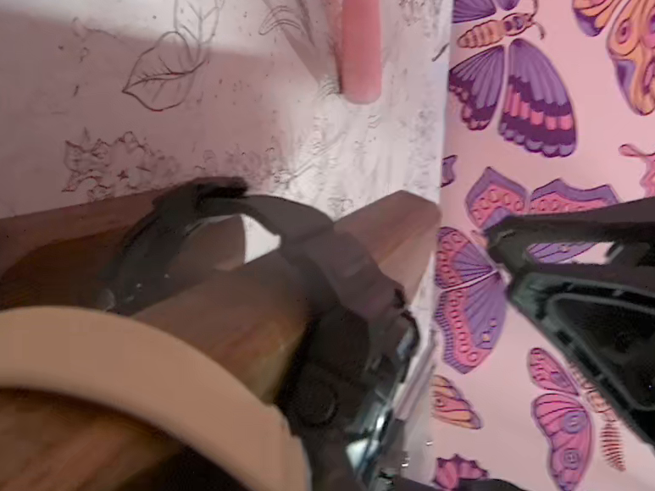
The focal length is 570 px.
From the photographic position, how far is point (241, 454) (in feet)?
0.263

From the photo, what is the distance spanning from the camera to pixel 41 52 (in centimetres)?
14.7

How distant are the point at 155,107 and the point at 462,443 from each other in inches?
30.23

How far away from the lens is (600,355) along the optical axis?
22.5cm

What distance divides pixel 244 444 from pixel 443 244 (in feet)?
2.467

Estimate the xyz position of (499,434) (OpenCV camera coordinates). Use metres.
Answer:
(0.228, 0.232, 0.838)

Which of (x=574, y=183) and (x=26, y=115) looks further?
(x=574, y=183)

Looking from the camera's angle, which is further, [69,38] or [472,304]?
[472,304]

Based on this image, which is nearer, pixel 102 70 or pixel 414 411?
pixel 102 70

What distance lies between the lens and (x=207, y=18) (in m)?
0.218

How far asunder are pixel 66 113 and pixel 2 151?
23 millimetres

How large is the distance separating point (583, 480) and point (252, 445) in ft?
2.743

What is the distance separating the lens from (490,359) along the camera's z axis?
2.696 feet

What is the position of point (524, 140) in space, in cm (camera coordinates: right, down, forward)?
(25.1, -13.2, 74.3)

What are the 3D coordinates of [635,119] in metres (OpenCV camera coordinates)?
(0.364, -0.145, 0.691)

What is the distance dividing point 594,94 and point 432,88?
0.217 metres

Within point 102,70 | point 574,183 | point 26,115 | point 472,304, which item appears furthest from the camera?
point 472,304

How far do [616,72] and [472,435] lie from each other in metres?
0.490

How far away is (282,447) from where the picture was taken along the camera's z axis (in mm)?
86

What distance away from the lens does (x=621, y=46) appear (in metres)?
0.679

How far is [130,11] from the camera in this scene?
0.579 feet

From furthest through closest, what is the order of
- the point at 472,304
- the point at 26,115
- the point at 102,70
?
the point at 472,304, the point at 102,70, the point at 26,115

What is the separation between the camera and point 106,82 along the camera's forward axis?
172mm
